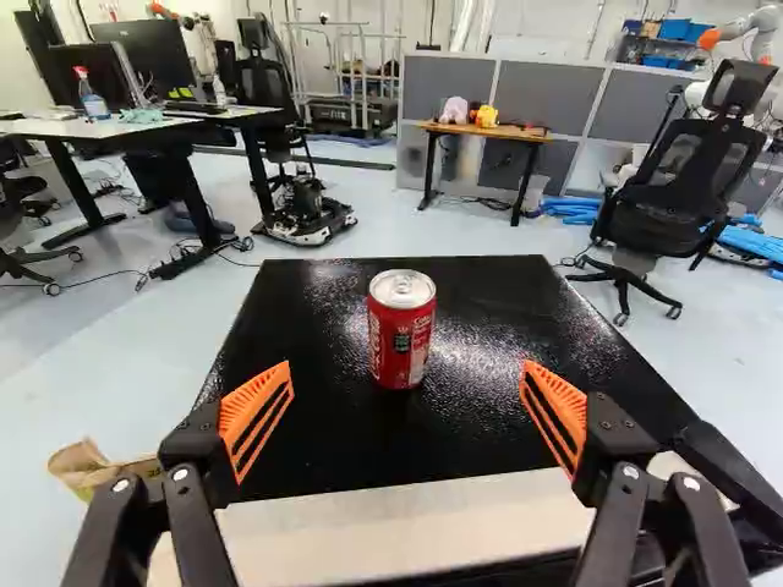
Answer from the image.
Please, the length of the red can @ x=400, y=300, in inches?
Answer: It's 4.4 in long.
